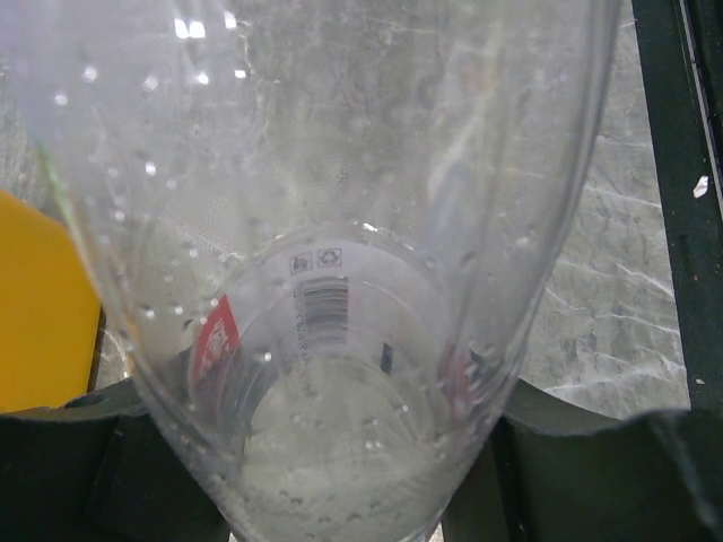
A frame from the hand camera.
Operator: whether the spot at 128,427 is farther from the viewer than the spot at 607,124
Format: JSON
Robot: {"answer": false}
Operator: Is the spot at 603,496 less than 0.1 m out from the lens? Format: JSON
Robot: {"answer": true}
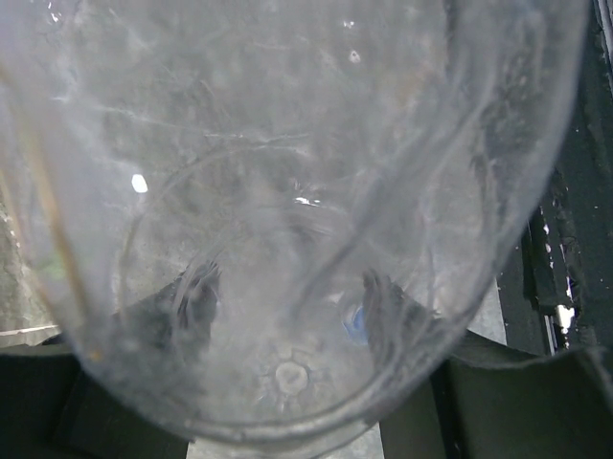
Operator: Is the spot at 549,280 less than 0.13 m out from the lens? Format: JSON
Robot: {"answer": false}
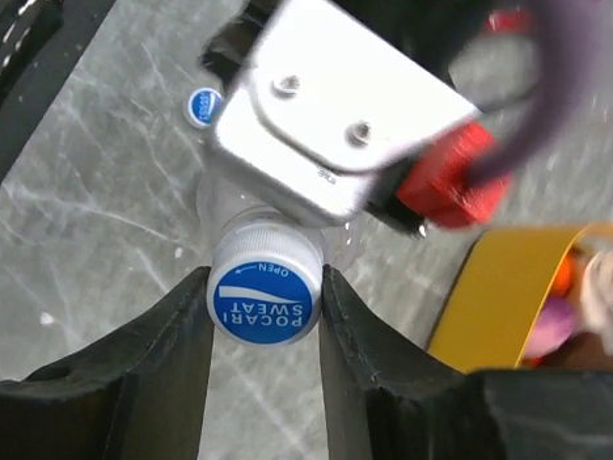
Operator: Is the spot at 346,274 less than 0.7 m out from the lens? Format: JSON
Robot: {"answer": true}
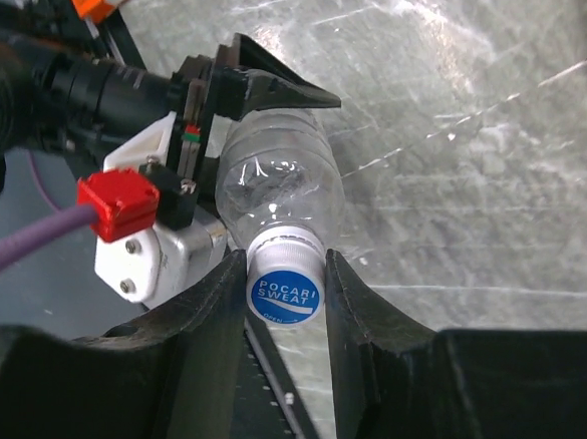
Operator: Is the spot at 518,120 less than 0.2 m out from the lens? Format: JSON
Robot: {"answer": false}
